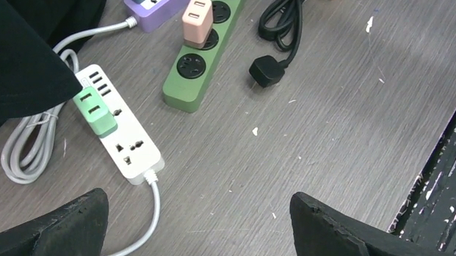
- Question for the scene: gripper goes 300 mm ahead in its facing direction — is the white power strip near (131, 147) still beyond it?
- No
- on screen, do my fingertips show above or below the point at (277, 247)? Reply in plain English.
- In the image, the fingertips are above the point at (277, 247).
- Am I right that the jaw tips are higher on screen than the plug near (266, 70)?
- No.
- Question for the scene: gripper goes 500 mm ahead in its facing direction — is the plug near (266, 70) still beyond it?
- No
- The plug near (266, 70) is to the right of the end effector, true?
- Yes
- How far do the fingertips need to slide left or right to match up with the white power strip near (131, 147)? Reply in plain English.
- Lining my fingers up with the white power strip near (131, 147) takes a sideways move of 80 mm to the left.
